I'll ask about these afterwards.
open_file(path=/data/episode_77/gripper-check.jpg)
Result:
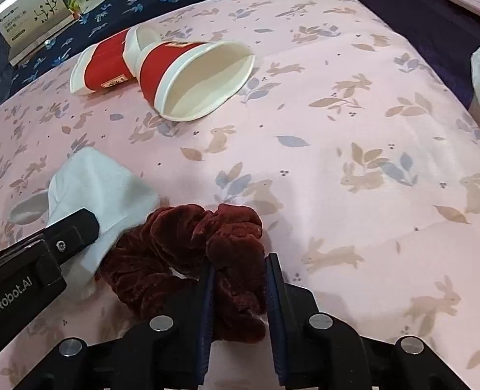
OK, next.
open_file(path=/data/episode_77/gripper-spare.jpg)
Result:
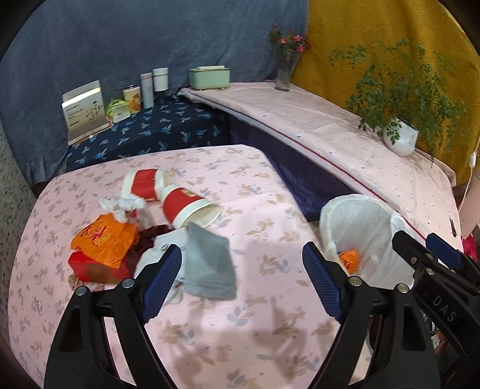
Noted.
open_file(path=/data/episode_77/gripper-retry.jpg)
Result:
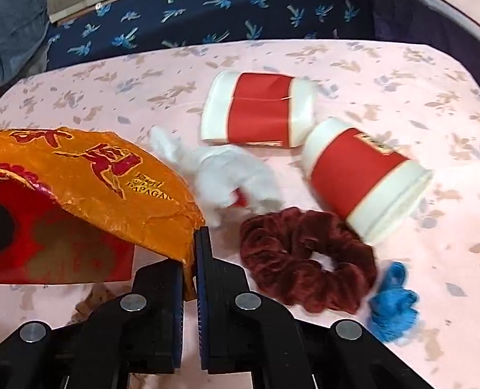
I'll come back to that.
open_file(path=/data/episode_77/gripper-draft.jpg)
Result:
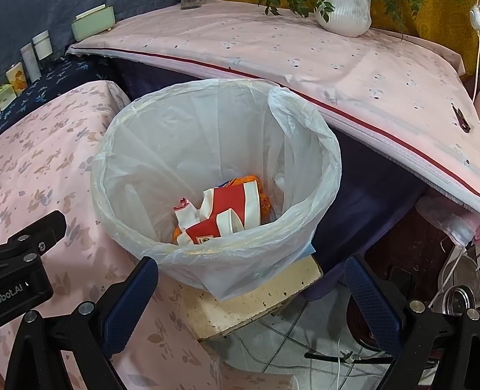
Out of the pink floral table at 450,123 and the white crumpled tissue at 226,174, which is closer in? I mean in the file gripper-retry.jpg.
The white crumpled tissue is closest.
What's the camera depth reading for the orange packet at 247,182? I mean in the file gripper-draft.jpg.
Its depth is about 38.0 centimetres.
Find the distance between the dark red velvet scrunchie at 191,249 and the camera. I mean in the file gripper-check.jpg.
11.8 centimetres or so.
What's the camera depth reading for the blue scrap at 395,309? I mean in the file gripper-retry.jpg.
About 16.6 centimetres from the camera.
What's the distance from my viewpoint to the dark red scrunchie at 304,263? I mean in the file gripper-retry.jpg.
The dark red scrunchie at 304,263 sits about 18.4 centimetres away.
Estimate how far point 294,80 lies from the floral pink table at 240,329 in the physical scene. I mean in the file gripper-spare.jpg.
Straight line: 133.1 centimetres.
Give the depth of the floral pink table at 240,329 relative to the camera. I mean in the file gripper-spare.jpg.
Roughly 18.0 centimetres.
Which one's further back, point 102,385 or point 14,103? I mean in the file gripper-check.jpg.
Point 14,103, it's more distant.
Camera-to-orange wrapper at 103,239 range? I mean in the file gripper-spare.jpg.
Its depth is about 18.4 centimetres.
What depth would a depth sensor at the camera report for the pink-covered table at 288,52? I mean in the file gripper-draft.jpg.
Maybe 32.7 centimetres.
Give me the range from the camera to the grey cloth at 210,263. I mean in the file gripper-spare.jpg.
20.9 centimetres.
